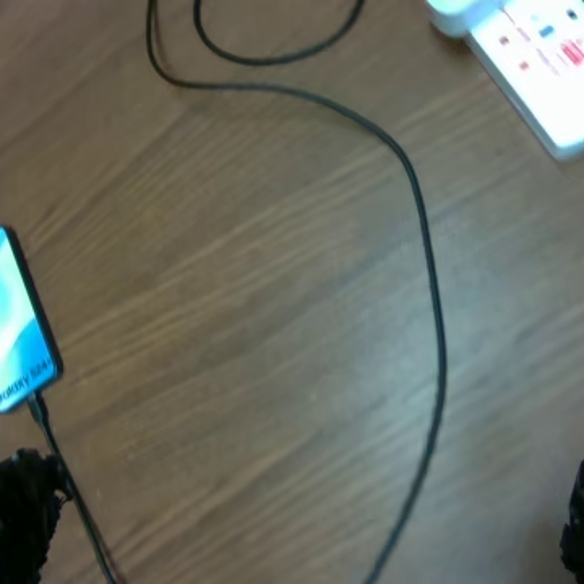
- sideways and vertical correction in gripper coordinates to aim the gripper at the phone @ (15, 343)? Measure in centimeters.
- 26 centimeters to the left / 16 centimeters down
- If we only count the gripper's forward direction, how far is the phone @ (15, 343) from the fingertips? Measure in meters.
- 0.32 meters
